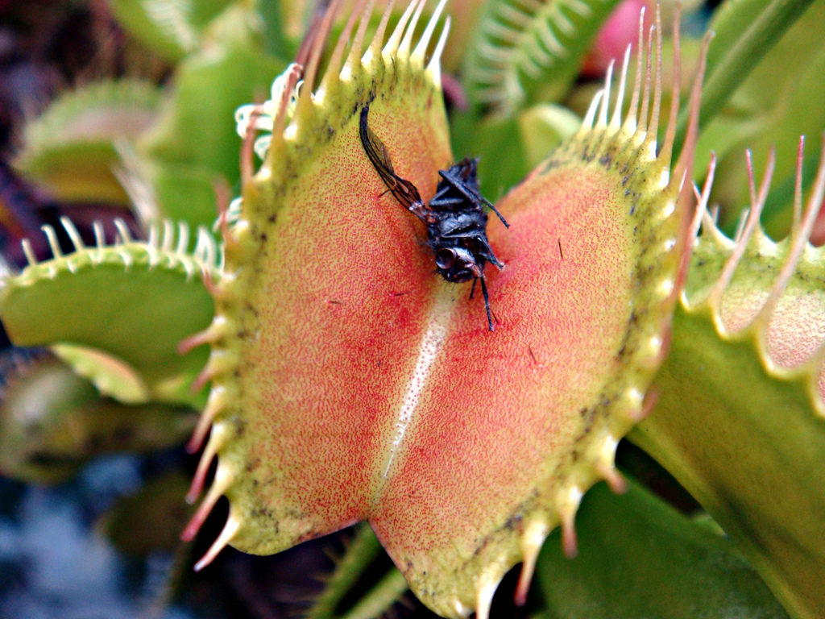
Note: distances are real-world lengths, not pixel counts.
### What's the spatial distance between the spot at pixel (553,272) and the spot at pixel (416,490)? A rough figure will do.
1 cm.

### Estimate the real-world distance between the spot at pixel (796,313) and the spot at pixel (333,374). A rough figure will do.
2 cm.

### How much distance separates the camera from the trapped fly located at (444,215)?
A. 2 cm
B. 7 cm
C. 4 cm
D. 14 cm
C

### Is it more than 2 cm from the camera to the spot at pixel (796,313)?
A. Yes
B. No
A

